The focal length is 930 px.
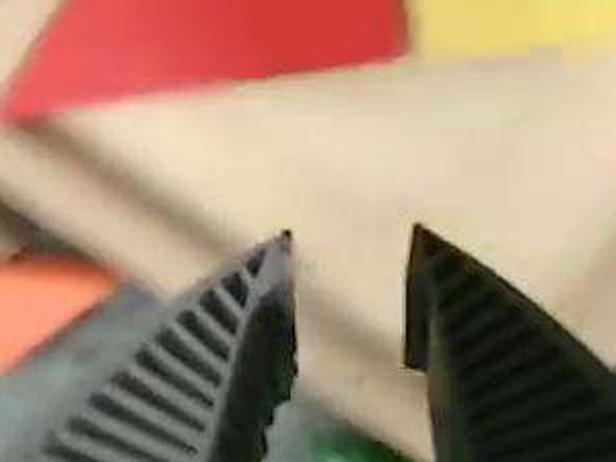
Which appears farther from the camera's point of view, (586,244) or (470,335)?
(586,244)

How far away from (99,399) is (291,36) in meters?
0.075

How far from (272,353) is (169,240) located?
0.063 m

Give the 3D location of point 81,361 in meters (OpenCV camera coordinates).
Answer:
(-0.042, 0.024, 0.184)

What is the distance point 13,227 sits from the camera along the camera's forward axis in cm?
17.3

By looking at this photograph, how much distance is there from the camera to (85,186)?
16.3cm

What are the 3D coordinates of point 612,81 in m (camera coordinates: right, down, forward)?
(0.053, -0.026, 0.158)

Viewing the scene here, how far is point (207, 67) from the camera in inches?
6.08

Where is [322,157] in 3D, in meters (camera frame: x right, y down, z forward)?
(0.003, -0.013, 0.166)

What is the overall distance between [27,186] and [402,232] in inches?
2.58

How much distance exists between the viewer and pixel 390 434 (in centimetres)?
17.4

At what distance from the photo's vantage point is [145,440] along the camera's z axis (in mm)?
91

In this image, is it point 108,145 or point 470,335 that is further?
point 108,145

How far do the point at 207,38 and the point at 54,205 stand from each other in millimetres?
40

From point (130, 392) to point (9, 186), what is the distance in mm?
78

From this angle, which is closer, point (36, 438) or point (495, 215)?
point (36, 438)

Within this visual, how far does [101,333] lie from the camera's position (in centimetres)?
18.2

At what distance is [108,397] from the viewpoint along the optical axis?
0.317 ft

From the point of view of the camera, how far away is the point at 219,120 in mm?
165

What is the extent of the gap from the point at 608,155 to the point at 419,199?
35 mm

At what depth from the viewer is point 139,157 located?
0.550ft
